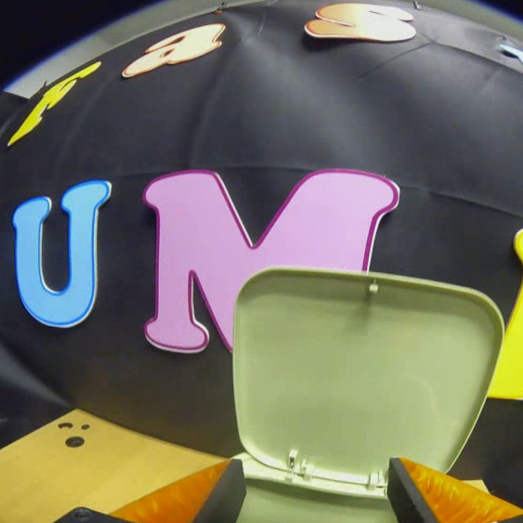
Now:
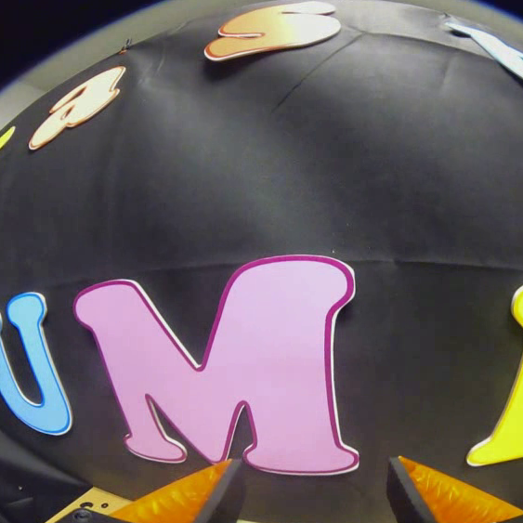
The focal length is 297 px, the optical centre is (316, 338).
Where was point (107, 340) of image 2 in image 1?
[169, 219]
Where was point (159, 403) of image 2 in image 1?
[201, 281]
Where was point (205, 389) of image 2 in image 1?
[252, 268]
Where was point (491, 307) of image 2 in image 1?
[498, 241]
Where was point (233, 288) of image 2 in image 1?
[302, 186]
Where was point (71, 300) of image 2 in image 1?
[143, 186]
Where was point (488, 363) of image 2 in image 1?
[491, 285]
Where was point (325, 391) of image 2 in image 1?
hidden
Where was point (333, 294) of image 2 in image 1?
[381, 202]
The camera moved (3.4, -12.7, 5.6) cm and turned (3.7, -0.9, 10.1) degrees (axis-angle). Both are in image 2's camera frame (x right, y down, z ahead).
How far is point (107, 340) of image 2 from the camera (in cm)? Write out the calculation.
Same point in image 1: (169, 219)
Lens distortion: too large to triangulate
Depth by eye ~ 30.8 cm
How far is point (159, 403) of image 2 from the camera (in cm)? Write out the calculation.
Same point in image 1: (201, 281)
Lens distortion: too large to triangulate
Depth by eye ~ 33.2 cm
